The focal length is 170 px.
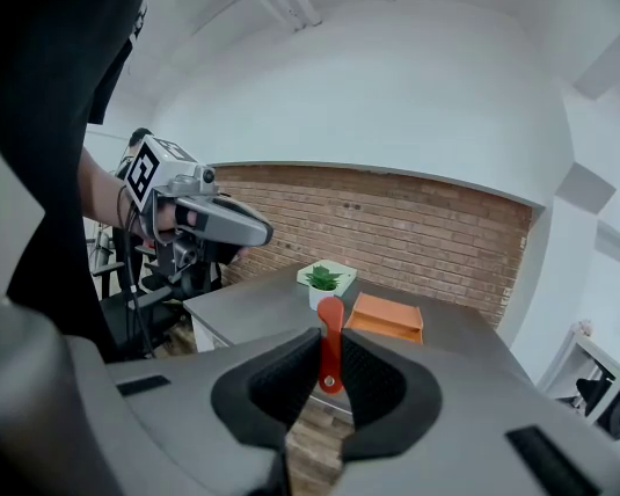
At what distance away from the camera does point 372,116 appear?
0.81 meters

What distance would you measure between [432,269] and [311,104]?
1.31 m

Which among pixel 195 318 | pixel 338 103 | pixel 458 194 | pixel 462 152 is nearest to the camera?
pixel 195 318

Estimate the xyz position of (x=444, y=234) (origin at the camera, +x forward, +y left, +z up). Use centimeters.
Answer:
(82.6, -76.2, 7.1)

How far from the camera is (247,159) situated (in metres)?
1.26

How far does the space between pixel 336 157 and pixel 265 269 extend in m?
1.01

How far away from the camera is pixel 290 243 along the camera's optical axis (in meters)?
1.30

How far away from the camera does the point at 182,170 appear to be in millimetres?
181

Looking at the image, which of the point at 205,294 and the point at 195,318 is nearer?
the point at 195,318

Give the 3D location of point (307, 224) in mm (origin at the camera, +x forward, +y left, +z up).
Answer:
(1222, 18, 167)

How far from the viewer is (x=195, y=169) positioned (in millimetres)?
196

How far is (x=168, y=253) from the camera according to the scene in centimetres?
19.8

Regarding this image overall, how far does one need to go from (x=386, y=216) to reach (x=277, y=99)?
1.20 meters

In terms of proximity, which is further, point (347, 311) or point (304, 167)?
point (304, 167)

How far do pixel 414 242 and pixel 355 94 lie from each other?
98.1 cm

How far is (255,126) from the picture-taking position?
1.20 metres

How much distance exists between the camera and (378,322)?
55.7 centimetres

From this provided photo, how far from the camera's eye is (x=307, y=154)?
1.02 meters

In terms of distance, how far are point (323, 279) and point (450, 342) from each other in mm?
558

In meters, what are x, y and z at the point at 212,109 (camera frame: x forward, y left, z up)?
(1.474, 1.093, 1.478)

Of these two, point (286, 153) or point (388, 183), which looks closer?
point (388, 183)

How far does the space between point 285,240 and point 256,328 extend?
857mm

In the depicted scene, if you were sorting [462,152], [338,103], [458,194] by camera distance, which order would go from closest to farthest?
[462,152]
[458,194]
[338,103]
